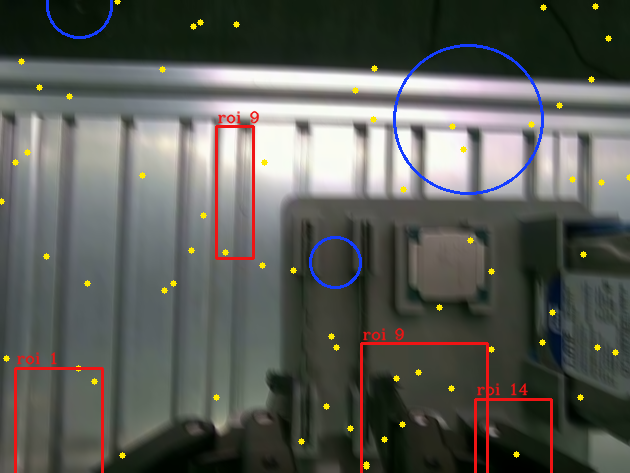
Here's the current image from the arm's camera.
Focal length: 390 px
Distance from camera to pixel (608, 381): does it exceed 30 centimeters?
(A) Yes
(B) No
(B) No
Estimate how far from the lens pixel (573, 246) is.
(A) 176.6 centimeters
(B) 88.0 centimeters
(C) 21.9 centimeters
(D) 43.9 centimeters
(C) 21.9 centimeters
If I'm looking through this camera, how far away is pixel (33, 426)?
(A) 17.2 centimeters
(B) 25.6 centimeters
(B) 25.6 centimeters
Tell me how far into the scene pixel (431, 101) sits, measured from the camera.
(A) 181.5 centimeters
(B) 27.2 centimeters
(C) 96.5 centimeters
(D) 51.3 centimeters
(B) 27.2 centimeters
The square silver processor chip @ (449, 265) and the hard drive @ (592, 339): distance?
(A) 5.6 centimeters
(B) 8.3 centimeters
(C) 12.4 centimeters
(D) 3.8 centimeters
(B) 8.3 centimeters
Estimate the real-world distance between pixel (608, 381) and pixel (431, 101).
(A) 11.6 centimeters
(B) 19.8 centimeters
(B) 19.8 centimeters
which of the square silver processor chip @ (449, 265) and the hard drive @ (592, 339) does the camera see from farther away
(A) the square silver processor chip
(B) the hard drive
(A) the square silver processor chip
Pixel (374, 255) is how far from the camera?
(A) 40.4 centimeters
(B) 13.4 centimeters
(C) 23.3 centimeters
(C) 23.3 centimeters
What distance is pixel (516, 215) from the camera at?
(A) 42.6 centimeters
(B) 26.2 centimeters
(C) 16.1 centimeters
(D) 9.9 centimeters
(B) 26.2 centimeters
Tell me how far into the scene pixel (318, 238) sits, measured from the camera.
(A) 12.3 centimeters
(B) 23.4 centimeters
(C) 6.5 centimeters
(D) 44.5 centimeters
(B) 23.4 centimeters
